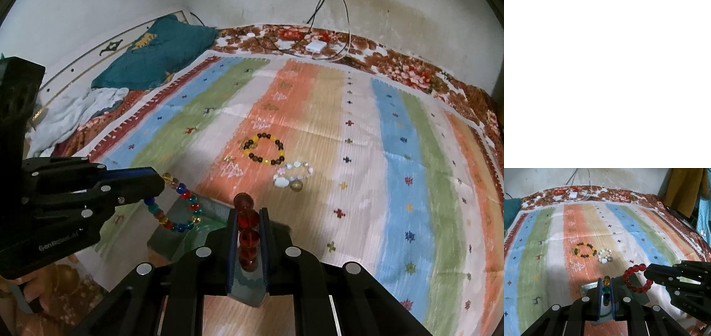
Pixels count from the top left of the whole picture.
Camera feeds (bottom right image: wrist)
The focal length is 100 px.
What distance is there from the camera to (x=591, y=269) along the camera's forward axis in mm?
302

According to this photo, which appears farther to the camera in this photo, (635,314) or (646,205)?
(646,205)

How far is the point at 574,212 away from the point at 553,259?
370 millimetres

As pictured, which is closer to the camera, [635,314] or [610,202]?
[635,314]

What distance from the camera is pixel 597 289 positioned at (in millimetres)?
92

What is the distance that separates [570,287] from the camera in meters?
0.243

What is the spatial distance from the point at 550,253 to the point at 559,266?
0.236 ft

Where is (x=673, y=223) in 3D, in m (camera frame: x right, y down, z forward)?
(0.709, -0.321, 0.828)

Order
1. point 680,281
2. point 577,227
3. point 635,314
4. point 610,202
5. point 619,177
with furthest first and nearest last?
1. point 619,177
2. point 610,202
3. point 577,227
4. point 680,281
5. point 635,314

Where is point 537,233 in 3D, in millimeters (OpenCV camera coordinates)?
(-336, -95, 370)

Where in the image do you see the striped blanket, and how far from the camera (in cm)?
(588, 225), 47.5 cm

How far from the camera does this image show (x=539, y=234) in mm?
368

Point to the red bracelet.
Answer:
(636,278)

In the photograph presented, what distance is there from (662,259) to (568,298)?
416 mm

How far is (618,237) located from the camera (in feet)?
1.440

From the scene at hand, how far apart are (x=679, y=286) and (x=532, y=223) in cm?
66.3

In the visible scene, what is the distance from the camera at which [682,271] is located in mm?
122

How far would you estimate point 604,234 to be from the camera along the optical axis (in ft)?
1.434

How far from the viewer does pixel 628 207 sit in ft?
2.521
